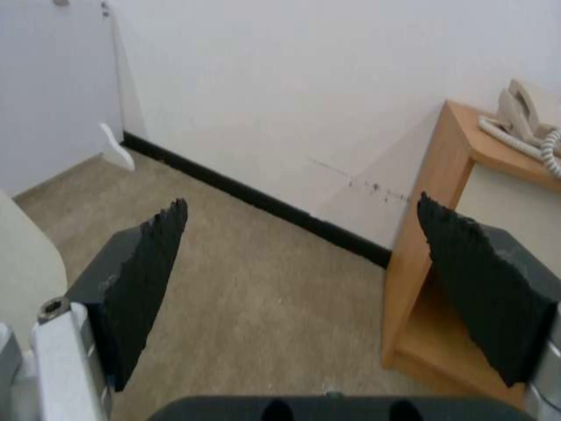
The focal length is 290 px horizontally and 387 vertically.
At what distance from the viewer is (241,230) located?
37.39 inches

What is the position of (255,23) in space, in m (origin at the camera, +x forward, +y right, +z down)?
(0.824, -0.075, -0.409)

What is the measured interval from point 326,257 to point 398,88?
0.43 metres

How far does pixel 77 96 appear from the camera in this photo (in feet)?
3.09

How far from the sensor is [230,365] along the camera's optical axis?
0.63 m

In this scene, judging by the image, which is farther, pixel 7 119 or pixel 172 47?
pixel 172 47

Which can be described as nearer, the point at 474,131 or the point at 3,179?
the point at 474,131

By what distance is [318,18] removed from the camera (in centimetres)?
76.0

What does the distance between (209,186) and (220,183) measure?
51 millimetres

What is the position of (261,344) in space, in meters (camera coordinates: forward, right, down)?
(0.677, -0.046, 0.241)

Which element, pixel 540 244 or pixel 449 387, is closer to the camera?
pixel 540 244

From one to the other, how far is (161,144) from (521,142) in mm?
1101

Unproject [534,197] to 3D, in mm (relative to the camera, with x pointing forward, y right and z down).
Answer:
(446, 403, -15)

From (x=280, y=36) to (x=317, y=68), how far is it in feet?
0.41

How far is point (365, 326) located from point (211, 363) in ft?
1.34

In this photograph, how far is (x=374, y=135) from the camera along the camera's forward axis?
0.82 meters

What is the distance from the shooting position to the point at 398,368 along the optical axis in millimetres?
688

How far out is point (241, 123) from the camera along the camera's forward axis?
965 mm

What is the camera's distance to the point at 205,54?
0.92m

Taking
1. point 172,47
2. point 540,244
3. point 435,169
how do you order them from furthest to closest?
point 172,47 → point 435,169 → point 540,244

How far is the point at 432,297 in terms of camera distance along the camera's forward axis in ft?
2.53

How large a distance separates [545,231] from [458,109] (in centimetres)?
29.2

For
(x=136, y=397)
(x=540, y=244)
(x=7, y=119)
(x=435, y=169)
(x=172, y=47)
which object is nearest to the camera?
(x=540, y=244)
